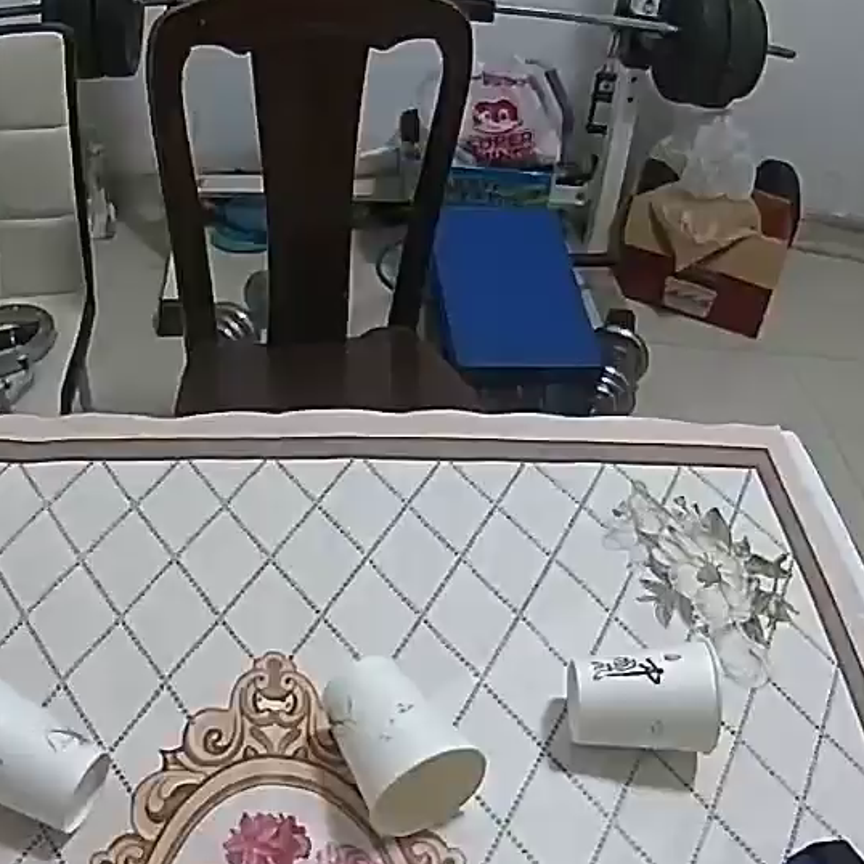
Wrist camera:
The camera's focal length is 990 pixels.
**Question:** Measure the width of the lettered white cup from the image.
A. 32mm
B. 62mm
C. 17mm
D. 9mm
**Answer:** B

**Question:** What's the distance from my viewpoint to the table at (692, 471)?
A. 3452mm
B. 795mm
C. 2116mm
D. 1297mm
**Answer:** B

